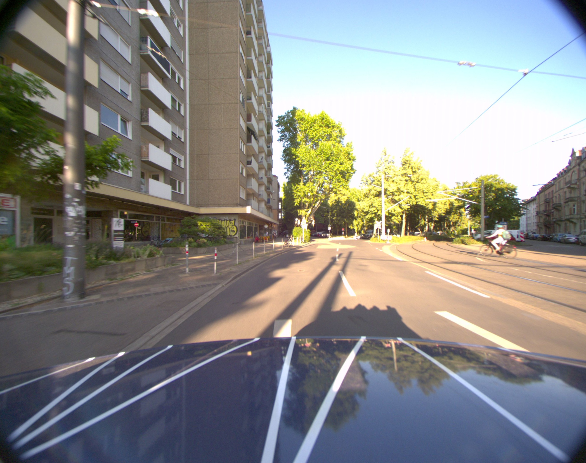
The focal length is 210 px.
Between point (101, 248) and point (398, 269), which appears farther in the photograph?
point (398, 269)

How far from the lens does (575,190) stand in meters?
44.8

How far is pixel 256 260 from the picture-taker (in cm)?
1172

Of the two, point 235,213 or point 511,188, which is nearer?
point 235,213

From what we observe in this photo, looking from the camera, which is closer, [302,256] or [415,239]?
[302,256]

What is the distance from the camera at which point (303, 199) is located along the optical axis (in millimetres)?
36857

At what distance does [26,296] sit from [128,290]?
5.62ft

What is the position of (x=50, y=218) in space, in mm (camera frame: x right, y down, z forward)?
(-14748, -959, 12476)

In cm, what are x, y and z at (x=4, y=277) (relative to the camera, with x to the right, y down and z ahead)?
(-586, 88, 416)

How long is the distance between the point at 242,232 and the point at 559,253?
46.3 metres

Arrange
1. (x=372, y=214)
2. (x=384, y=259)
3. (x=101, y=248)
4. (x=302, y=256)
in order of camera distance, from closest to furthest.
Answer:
(x=101, y=248) < (x=384, y=259) < (x=302, y=256) < (x=372, y=214)

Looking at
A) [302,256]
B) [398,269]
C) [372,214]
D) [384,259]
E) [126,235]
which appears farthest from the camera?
[372,214]

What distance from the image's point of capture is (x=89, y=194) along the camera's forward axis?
1083 centimetres

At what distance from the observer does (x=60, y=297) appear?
4835 millimetres

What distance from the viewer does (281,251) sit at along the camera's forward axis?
16592 millimetres

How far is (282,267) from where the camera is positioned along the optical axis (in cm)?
981

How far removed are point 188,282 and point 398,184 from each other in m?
36.1

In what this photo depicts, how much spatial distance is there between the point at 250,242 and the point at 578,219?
6860 cm

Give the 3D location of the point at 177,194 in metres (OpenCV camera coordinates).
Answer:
(-10.86, -3.63, 19.17)

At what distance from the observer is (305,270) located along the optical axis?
343 inches

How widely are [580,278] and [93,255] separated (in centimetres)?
1555

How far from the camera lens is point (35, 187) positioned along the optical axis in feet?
22.5

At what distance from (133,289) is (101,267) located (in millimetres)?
1504
